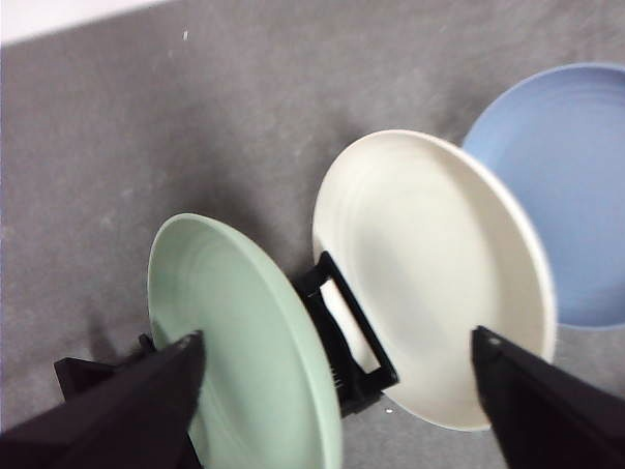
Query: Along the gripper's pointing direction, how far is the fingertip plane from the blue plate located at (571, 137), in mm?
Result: 271mm.
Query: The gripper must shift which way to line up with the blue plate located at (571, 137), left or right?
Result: Right.
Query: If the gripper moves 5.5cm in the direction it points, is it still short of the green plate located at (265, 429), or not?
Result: Yes.
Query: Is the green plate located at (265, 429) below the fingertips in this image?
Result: Yes.
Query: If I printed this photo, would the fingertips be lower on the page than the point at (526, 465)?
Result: No.
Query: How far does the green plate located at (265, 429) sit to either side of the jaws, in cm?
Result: Left by 4.4cm.
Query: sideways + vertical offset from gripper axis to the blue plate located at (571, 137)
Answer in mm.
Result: Right by 181mm, up by 24mm.
